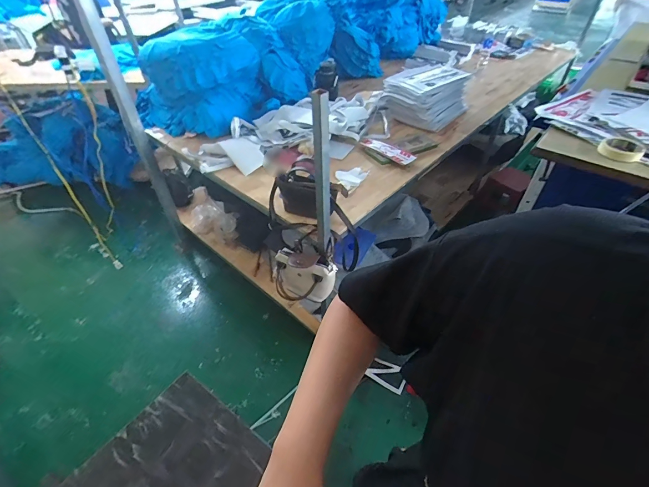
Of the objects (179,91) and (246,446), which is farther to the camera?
(179,91)

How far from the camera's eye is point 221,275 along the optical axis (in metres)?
2.100

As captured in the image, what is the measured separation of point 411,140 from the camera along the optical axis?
1497 mm

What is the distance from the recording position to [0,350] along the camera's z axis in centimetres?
159.2

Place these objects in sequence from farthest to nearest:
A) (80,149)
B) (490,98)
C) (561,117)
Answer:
1. (80,149)
2. (490,98)
3. (561,117)

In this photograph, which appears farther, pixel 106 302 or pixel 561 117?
pixel 106 302

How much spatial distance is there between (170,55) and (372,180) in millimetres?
1055

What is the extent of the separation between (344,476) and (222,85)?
65.18 inches

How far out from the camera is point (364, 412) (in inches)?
48.00

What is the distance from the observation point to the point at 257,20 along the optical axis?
1699 mm

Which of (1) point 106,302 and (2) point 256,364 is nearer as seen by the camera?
(2) point 256,364

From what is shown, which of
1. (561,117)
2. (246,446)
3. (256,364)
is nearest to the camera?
(246,446)

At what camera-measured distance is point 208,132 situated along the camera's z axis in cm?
153.6

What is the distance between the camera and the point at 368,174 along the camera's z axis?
4.362 feet

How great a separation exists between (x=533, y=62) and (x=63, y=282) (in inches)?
129.27

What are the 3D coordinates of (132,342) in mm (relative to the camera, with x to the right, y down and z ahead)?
(-979, 506, 1699)

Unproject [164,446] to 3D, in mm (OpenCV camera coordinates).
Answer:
(-167, 213, 348)

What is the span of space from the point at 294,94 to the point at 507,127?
152.4 cm

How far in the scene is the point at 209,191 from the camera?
205.9 cm

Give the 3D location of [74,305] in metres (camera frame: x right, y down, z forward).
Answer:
(-1.360, 0.337, 1.810)

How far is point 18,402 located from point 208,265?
1.057m

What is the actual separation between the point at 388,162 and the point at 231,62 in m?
0.885

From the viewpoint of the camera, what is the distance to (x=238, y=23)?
1643 millimetres
